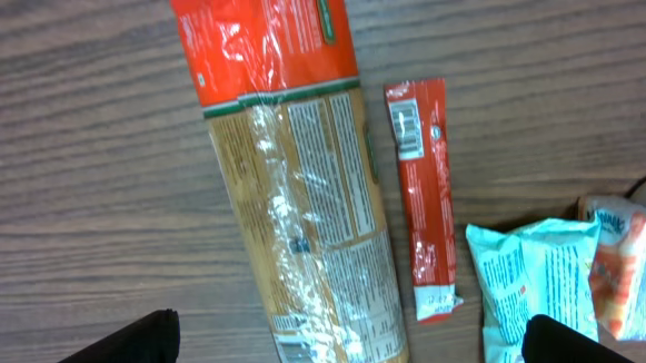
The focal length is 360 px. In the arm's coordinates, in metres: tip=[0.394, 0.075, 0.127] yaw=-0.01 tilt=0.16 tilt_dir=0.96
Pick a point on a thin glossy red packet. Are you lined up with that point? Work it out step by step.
Thin glossy red packet: at (416, 99)
Going straight down, the gripper lands at: (336, 212)
Error right in the image ≈ 0.046 m
Error up in the image ≈ 0.055 m
Image right, in the arm's axes = (cos(yaw), sin(yaw)) = (cos(-0.01), sin(-0.01)) = (1.000, -0.010)
Image up, in the arm's axes = (-sin(yaw), cos(yaw)) = (0.010, 1.000)
Move = error right × image right + error up × image up = 0.046 × (1.000, -0.010) + 0.055 × (0.010, 1.000) = (0.047, 0.055) m
Target = tip + move = (0.394, 0.075) + (0.047, 0.055) = (0.441, 0.130) m
Length of the move = √(0.047² + 0.055²) = 0.072 m
Lined up (within 0.02 m)? 0.072 ≥ 0.02, so no
